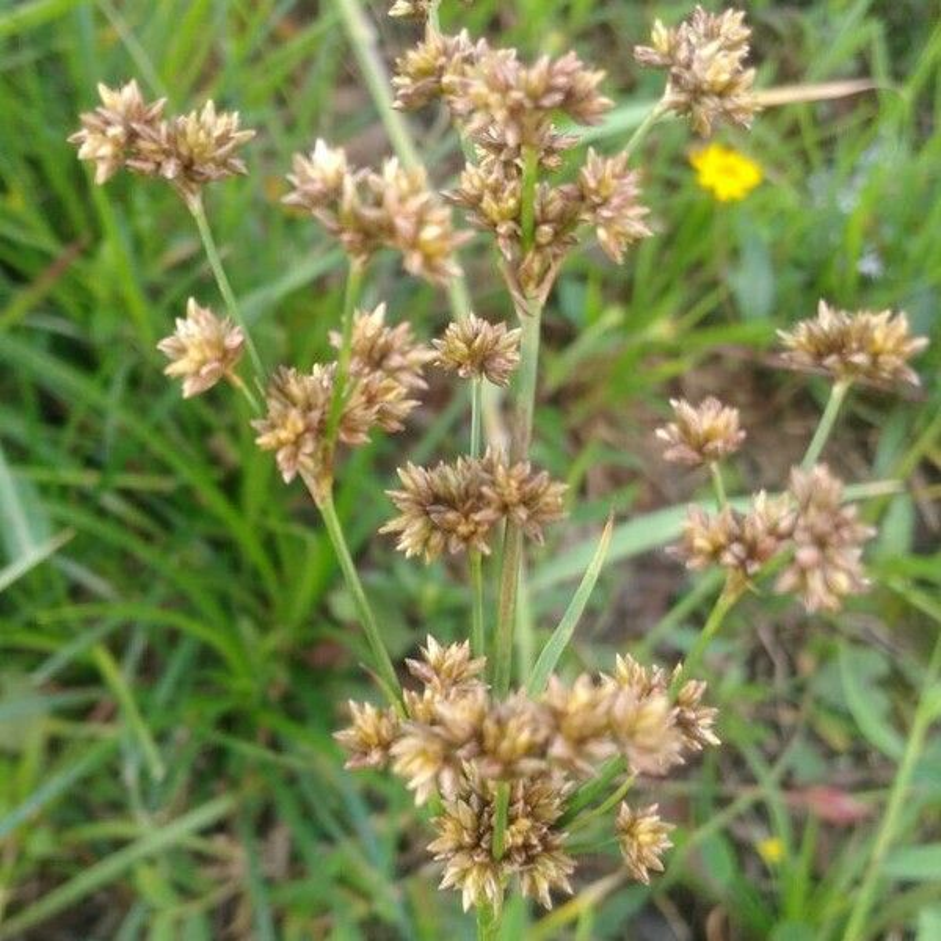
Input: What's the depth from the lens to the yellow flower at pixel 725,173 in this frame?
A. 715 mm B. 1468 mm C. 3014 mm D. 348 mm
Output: D
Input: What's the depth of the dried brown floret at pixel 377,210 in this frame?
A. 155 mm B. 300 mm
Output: A
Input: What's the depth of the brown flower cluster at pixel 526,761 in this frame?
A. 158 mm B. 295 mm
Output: A
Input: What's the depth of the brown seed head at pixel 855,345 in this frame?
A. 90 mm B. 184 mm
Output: B
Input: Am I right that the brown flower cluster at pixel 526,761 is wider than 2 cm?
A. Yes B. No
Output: A
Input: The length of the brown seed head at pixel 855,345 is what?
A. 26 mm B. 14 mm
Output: B
